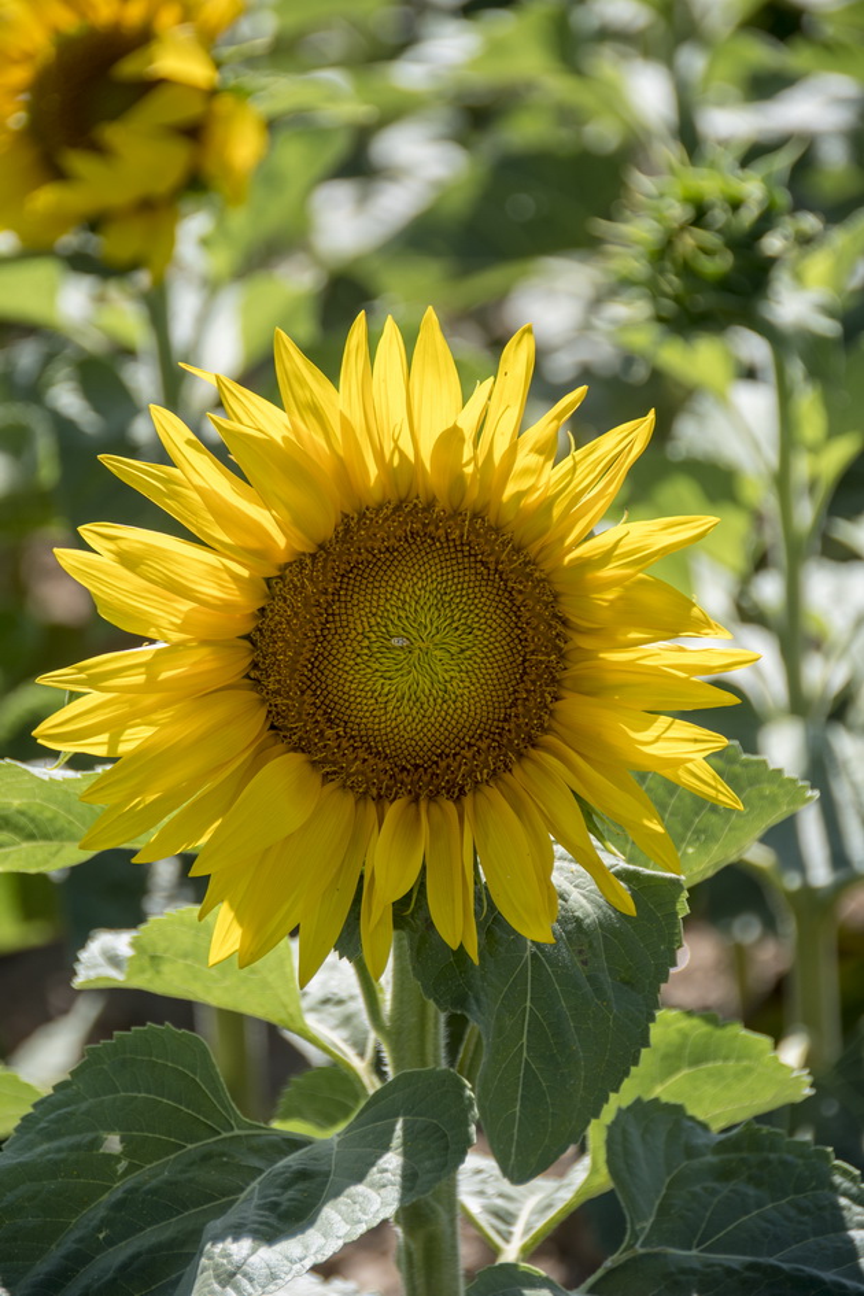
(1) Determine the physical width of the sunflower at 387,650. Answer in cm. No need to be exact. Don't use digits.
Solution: twenty centimetres
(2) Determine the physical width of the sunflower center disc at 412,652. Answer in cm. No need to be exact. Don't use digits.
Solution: ten centimetres
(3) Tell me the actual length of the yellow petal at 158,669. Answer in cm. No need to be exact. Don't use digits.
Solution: six centimetres
